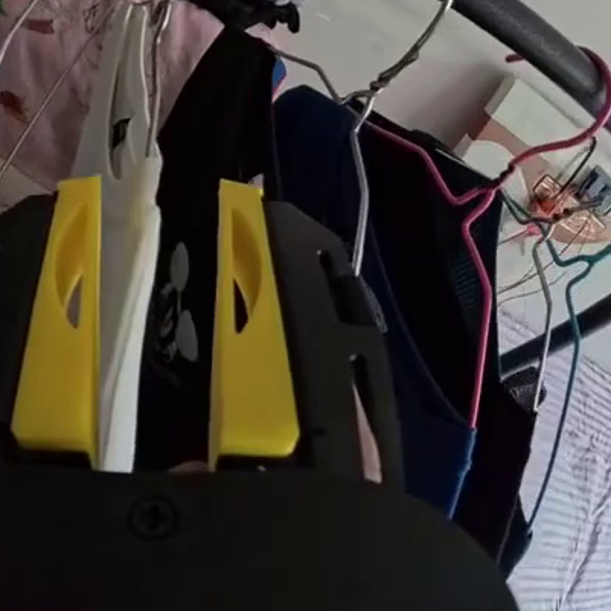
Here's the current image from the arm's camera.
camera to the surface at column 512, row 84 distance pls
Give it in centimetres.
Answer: Depth: 83.9 cm.
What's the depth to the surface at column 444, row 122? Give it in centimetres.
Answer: The surface at column 444, row 122 sits about 99.1 cm away.
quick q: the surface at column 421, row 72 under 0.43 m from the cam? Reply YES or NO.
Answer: NO.
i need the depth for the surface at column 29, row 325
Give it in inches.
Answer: Around 2.6 in.
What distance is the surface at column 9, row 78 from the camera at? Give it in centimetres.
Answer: The camera is 59.6 cm from the surface at column 9, row 78.
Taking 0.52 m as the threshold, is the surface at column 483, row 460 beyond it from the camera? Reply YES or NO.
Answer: NO.
